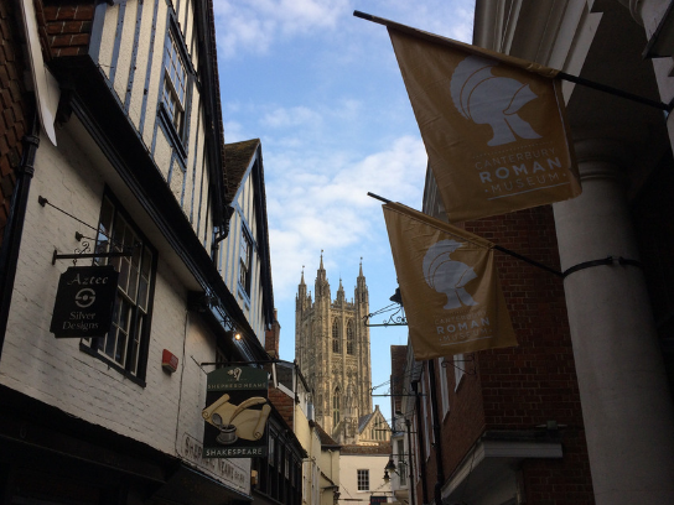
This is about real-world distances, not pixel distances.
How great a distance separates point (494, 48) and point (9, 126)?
525cm

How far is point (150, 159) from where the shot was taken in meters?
8.37

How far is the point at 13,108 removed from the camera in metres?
6.07

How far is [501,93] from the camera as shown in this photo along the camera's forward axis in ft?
15.9

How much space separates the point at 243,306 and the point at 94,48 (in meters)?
8.42

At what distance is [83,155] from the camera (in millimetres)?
7399

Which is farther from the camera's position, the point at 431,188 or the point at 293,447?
the point at 293,447

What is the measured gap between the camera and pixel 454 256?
6.81m

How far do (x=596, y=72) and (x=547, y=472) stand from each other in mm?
4491

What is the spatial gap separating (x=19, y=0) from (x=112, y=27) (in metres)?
1.96

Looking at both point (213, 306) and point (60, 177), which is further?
point (213, 306)

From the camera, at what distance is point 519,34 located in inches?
262

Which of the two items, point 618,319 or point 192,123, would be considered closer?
point 618,319

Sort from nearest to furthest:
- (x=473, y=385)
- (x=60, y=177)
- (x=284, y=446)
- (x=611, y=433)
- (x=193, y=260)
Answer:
(x=611, y=433)
(x=60, y=177)
(x=473, y=385)
(x=193, y=260)
(x=284, y=446)

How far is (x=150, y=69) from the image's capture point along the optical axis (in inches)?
357

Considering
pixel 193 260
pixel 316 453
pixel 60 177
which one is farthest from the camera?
pixel 316 453

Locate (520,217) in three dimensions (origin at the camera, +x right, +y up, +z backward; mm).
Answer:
(2575, 494, -9290)

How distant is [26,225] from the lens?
20.2ft

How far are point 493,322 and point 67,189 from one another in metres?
4.62

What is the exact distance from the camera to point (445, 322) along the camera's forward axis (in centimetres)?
675

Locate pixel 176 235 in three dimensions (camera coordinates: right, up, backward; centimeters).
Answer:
(-239, 25, -976)

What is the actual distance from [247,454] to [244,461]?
4579mm

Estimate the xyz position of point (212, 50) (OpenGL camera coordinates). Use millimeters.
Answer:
(-2298, 3738, -12127)
